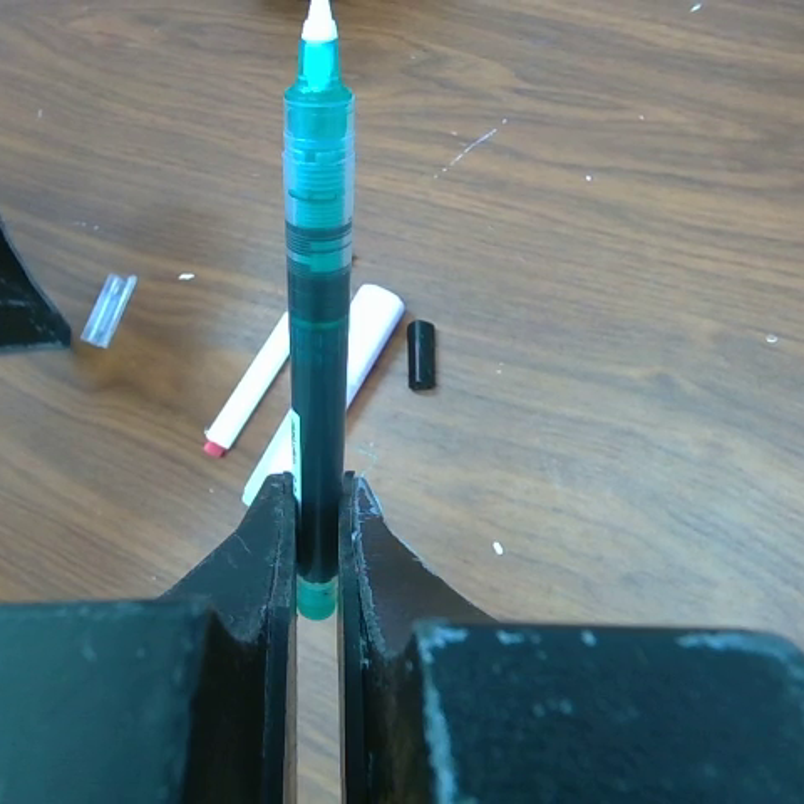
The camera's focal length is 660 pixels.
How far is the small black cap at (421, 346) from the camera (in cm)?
30.7
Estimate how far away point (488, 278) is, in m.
0.307
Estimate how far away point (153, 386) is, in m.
0.348
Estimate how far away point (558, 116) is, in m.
0.315
